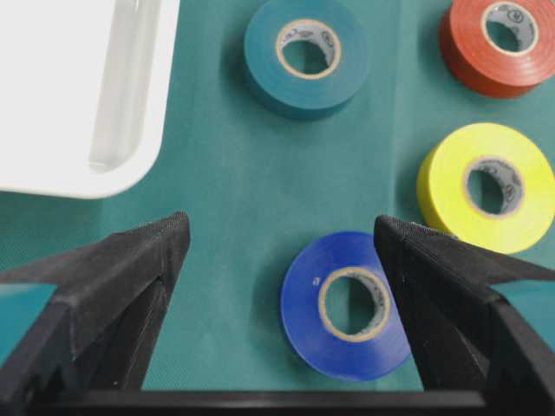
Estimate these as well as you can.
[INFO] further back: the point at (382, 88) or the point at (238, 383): the point at (382, 88)
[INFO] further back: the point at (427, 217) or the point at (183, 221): the point at (427, 217)
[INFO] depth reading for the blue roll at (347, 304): 29.4 cm
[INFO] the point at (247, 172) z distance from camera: 30.5 cm
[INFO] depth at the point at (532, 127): 33.5 cm
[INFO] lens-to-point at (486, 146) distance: 30.7 cm
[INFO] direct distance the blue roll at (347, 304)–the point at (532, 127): 16.1 cm
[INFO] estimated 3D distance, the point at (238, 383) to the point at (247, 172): 11.2 cm
